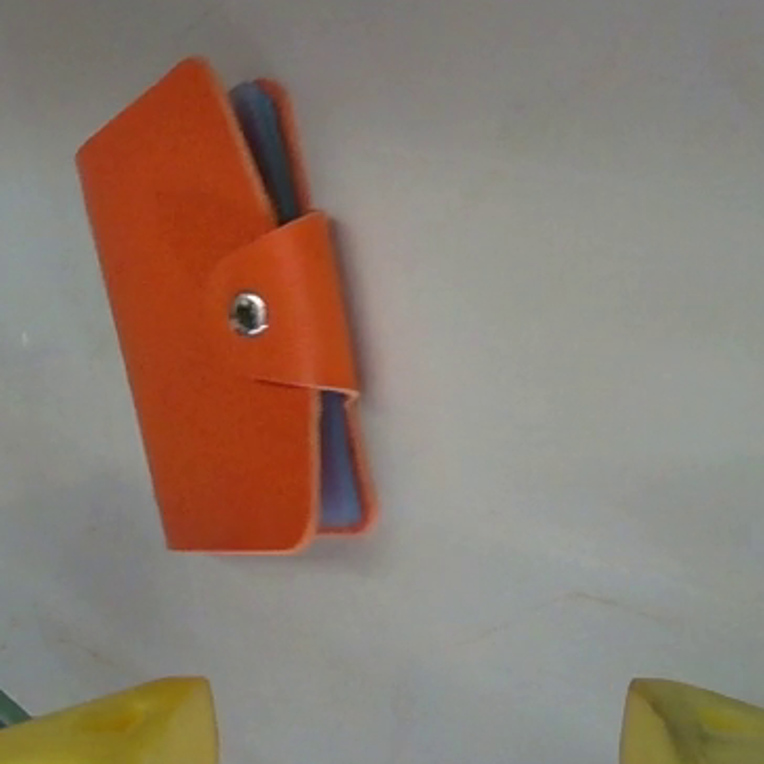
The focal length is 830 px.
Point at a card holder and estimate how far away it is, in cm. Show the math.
Location: (223, 280)
Endpoints: (172, 70), (287, 550)
Span in pixels = √((287 − 172)² + (550 − 70)²) = 494 px
Actual span ≈ 10.2 cm
Depth = focal length × actual span / span in pixels = 830 × 10.2 / 494 = 17.1 cm
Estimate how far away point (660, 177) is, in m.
0.127
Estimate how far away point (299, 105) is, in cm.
17.2
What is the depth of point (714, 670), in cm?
13.9
